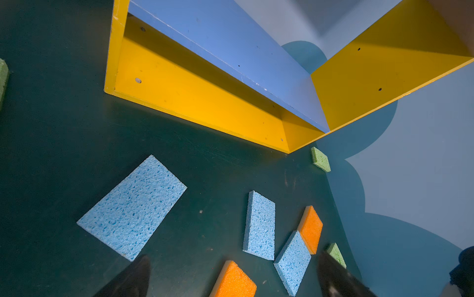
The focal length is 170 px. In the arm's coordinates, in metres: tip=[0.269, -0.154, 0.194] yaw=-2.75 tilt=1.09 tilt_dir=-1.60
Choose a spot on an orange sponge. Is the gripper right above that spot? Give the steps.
Orange sponge: at (234, 285)
Where the gripper would land: (145, 259)
Error right in the picture ~ 0.137 m
Error up in the picture ~ -0.036 m
Picture right, in the arm's axes = (cos(yaw), sin(yaw)) = (cos(-2.75), sin(-2.75)) = (-0.924, -0.382)
Picture up, in the arm's axes = (-sin(yaw), cos(yaw)) = (0.382, -0.924)
Move = error right * picture right + error up * picture up = 0.137 * (-0.924, -0.382) + (-0.036) * (0.382, -0.924) = (-0.140, -0.019) m
New position = tip + move = (0.269, -0.154) + (-0.140, -0.019) = (0.129, -0.173) m
Length of the move = sqrt((-0.140)**2 + (-0.019)**2) = 0.141 m
Lined up (within 0.02 m)? 0.141 >= 0.02, so no
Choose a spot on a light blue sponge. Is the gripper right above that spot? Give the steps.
Light blue sponge: at (292, 262)
Where the gripper would land: (145, 259)
Error right in the picture ~ 0.310 m
Error up in the picture ~ -0.010 m
Picture right, in the arm's axes = (cos(yaw), sin(yaw)) = (cos(-2.75), sin(-2.75)) = (-0.924, -0.382)
Picture up, in the arm's axes = (-sin(yaw), cos(yaw)) = (0.382, -0.924)
Move = error right * picture right + error up * picture up = 0.310 * (-0.924, -0.382) + (-0.010) * (0.382, -0.924) = (-0.290, -0.109) m
New position = tip + move = (0.269, -0.154) + (-0.290, -0.109) = (-0.021, -0.263) m
Length of the move = sqrt((-0.290)**2 + (-0.109)**2) = 0.310 m
Lined up (within 0.02 m)? 0.310 >= 0.02, so no
